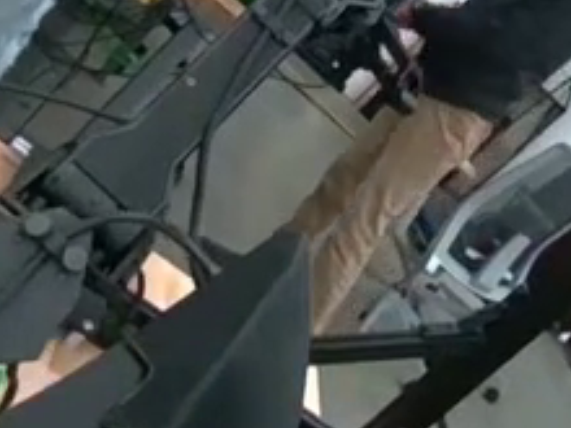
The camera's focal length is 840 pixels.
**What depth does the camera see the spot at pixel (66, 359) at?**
29.8 in

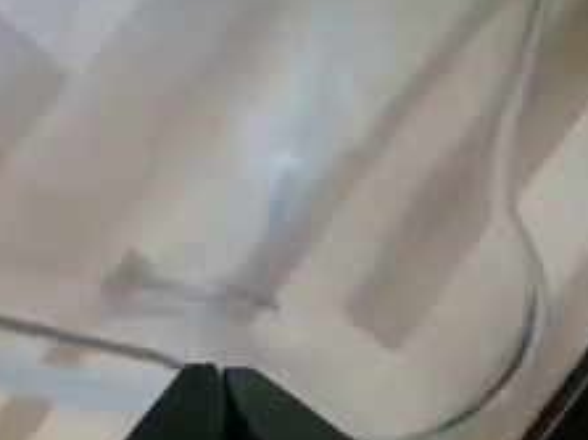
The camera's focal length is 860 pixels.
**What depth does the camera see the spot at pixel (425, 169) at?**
10.9 in

